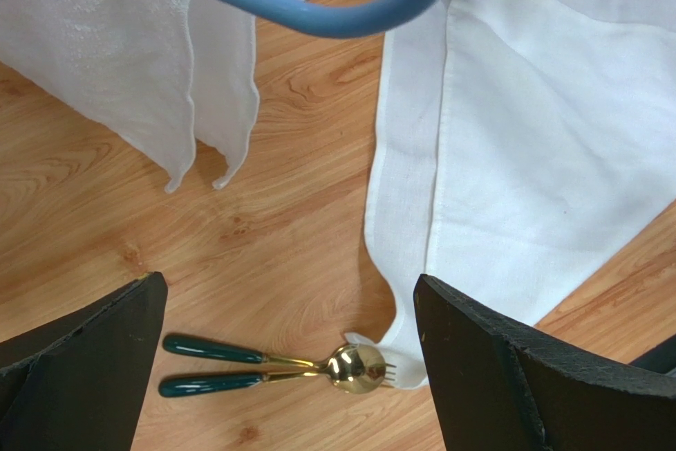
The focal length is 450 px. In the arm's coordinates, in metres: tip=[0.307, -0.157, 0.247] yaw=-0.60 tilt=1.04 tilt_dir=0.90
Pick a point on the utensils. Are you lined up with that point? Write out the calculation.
Utensils: at (356, 369)
Where the gripper would land if lowered vertically: (259, 295)
Gap right in the picture ≈ 0.084 m
Gap up in the picture ≈ -0.061 m
Picture right, in the arm's axes = (cos(yaw), sin(yaw)) = (cos(-0.60), sin(-0.60)) = (0.825, -0.565)
Picture up, in the arm's axes = (-sin(yaw), cos(yaw)) = (0.565, 0.825)
Move = gap right * picture right + gap up * picture up = 0.084 * (0.825, -0.565) + (-0.061) * (0.565, 0.825) = (0.035, -0.098) m
Goal = tip + move = (0.307, -0.157) + (0.035, -0.098) = (0.342, -0.255) m
Length of the move = sqrt(0.035^2 + (-0.098)^2) = 0.104 m
Lined up (within 0.02 m)? 0.104 >= 0.02, so no
